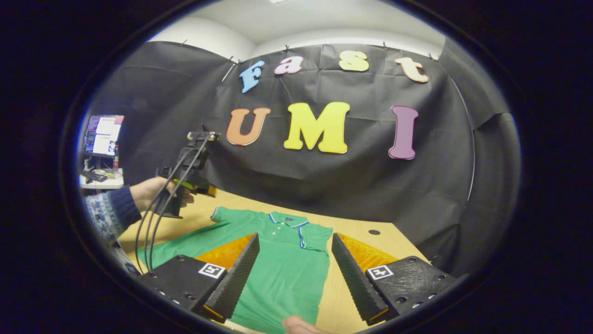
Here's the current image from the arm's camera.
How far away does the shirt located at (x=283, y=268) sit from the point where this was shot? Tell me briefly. Estimated at 29.4 centimetres.
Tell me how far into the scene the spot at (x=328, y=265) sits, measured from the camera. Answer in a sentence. Its depth is about 31.9 centimetres.
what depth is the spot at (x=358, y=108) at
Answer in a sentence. The spot at (x=358, y=108) sits about 65.8 centimetres away.
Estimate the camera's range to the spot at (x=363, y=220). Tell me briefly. Roughly 66.0 centimetres.
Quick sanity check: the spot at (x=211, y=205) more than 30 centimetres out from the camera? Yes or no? yes
